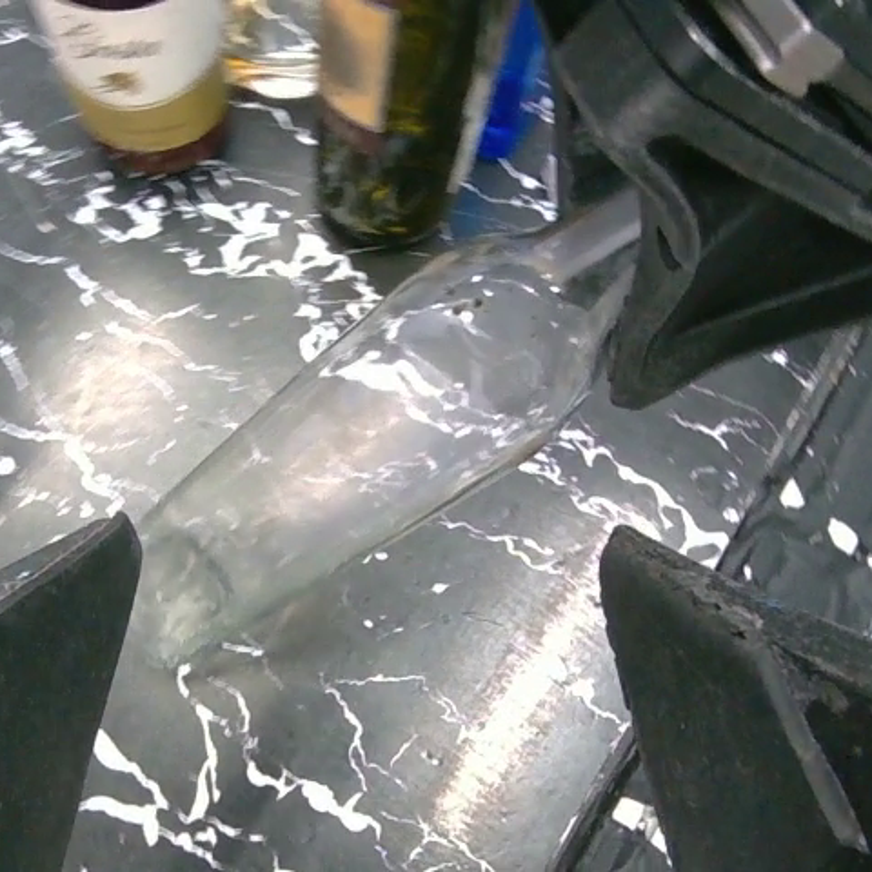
Going to the wine bottle at 135,46 and then back again, does the gripper move leftward first, in the camera's view?
Yes.
Suppose the picture is reflected across a vertical line. Would the wine bottle at 135,46 then sit to the right or left of the dark green bottle at 407,49?
Right.
